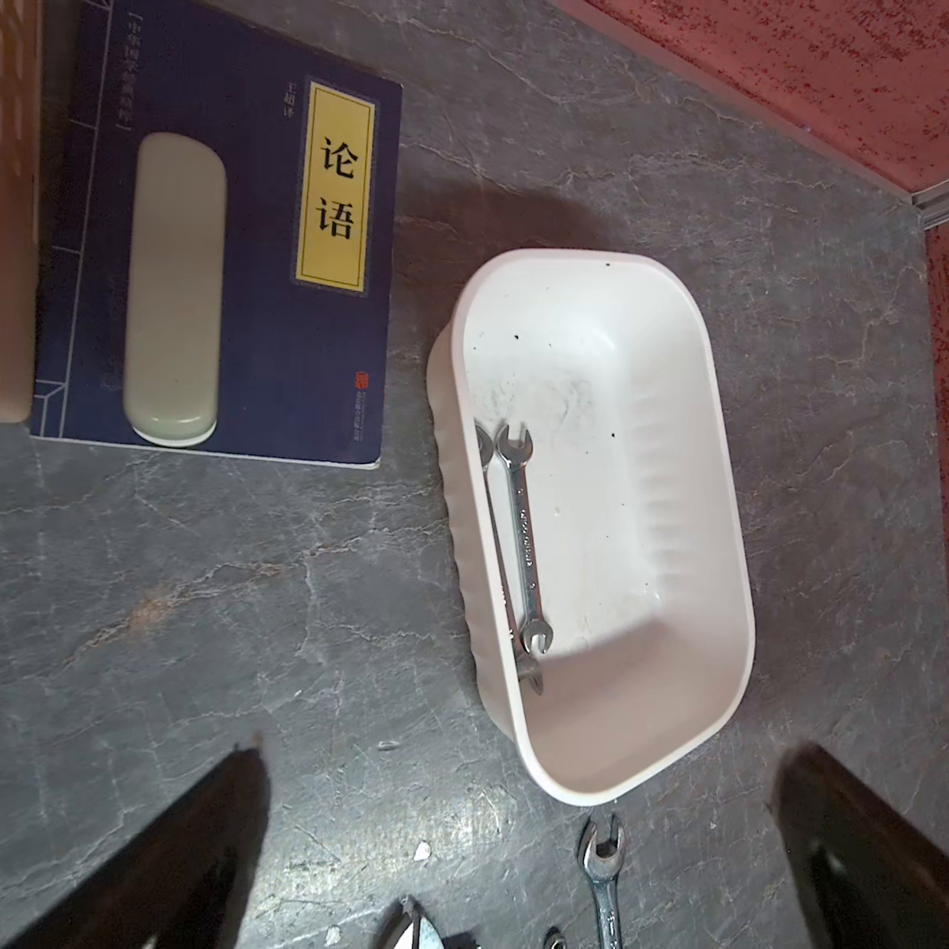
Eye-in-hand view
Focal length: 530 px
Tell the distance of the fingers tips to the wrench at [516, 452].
0.218 metres

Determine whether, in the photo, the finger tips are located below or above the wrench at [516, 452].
below

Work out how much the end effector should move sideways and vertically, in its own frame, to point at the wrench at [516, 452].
0.004 metres left, 0.041 metres down

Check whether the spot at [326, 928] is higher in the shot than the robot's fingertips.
no

